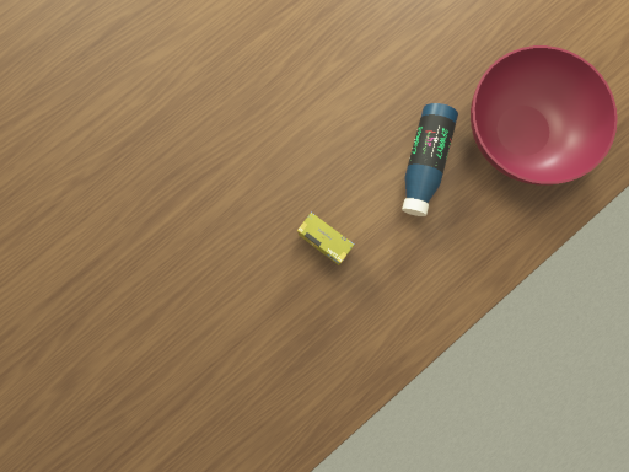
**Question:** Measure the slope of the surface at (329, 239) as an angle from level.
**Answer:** 0 deg

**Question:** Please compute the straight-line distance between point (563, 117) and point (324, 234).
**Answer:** 345 mm

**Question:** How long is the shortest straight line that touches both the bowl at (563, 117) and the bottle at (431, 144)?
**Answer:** 15 mm

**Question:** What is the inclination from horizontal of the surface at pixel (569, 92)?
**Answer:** 50 deg

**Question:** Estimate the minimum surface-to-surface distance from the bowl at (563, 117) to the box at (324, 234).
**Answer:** 185 mm

